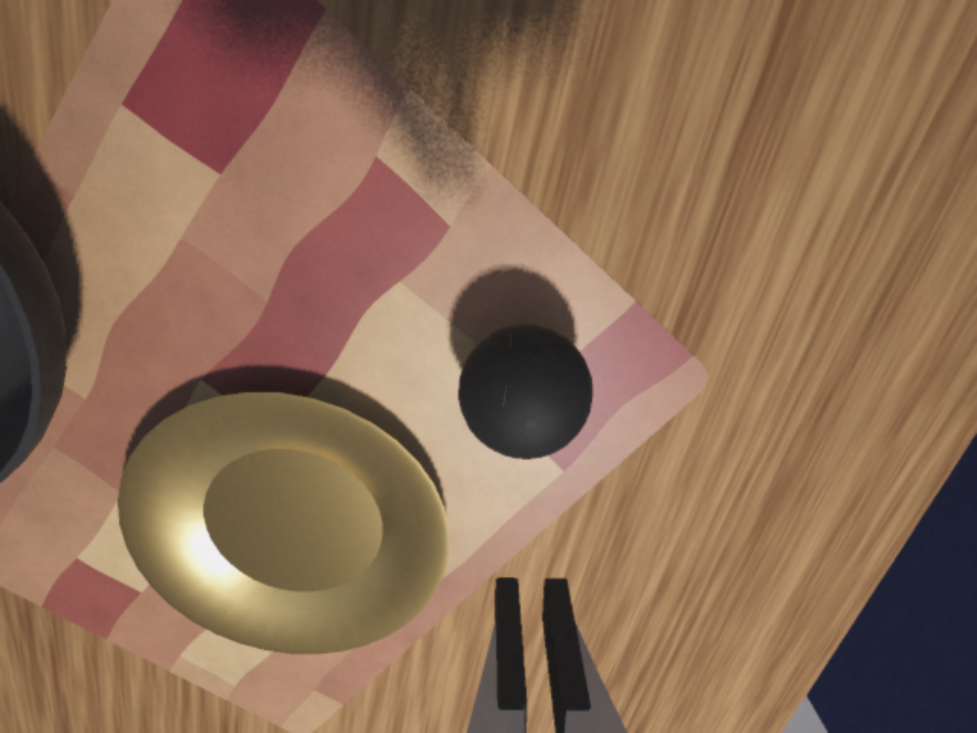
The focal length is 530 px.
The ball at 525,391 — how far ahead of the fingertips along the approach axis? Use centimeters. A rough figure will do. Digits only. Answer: 9
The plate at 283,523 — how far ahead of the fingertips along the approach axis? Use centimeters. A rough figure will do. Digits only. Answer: 14
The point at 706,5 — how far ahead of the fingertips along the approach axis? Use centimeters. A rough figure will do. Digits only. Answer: 14
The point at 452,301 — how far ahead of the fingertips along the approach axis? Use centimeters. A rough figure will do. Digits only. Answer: 14
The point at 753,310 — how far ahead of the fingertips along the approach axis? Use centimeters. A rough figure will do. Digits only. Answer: 14
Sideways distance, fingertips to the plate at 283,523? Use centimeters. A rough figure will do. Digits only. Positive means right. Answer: -12
